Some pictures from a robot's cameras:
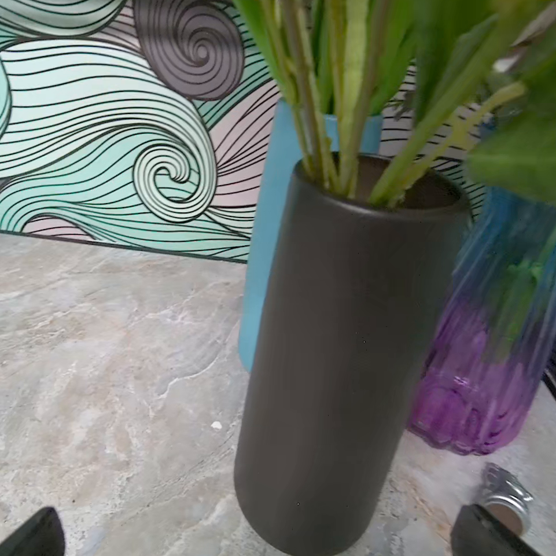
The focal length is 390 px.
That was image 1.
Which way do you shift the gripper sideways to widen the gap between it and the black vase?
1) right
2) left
2
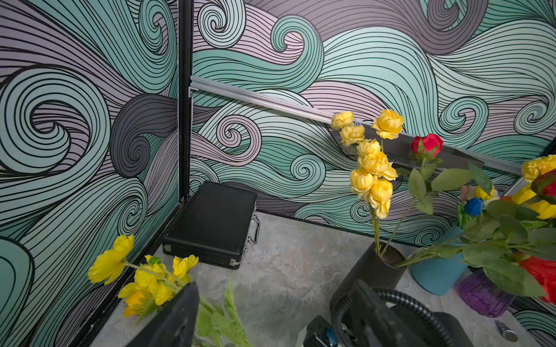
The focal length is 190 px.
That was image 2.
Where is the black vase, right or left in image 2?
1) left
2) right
2
